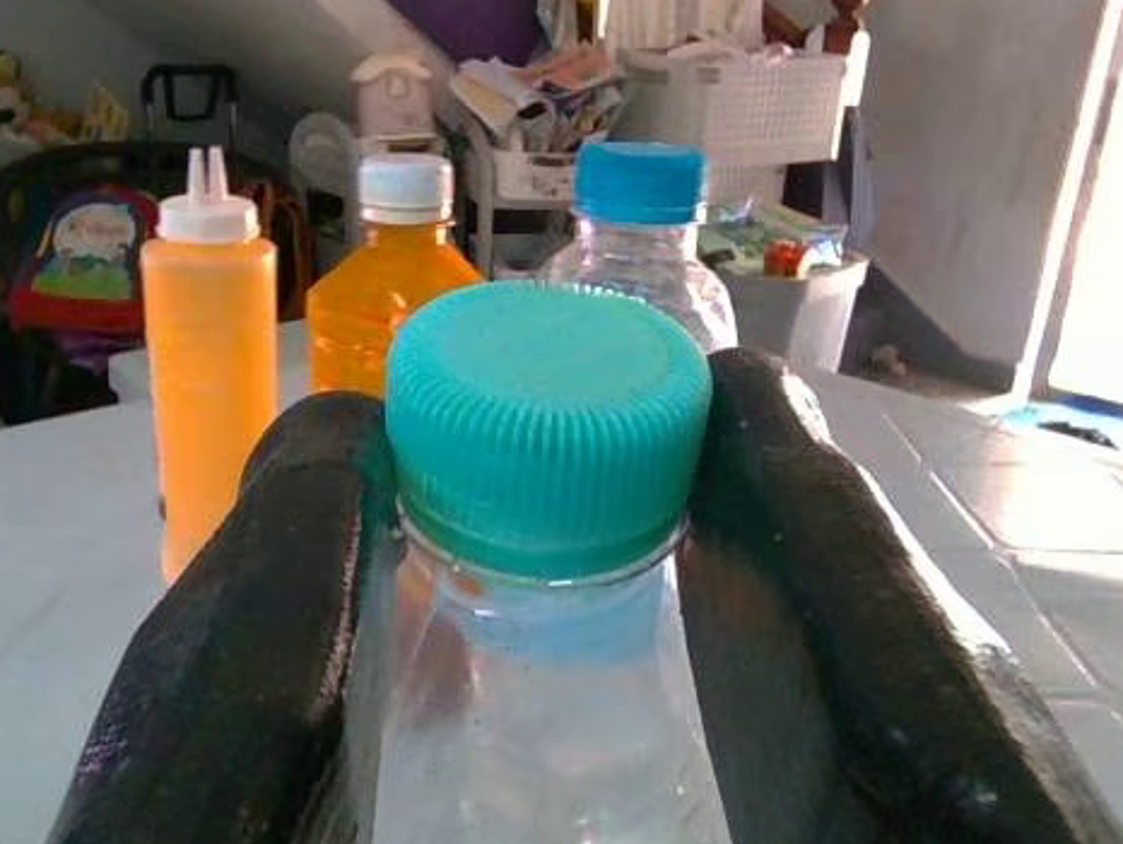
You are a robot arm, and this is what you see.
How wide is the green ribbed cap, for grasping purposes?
Approximately 0.028 m.

